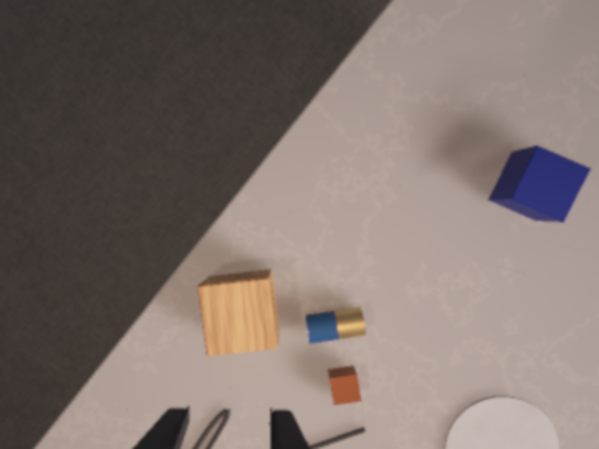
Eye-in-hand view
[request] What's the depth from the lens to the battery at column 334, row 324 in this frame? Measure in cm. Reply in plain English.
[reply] That's 40.6 centimetres.
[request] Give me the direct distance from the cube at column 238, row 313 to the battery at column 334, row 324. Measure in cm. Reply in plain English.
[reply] I get 8.7 centimetres.
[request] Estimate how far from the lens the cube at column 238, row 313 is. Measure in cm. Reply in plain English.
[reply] Depth: 37.2 centimetres.
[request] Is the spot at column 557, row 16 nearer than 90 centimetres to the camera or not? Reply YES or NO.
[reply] YES
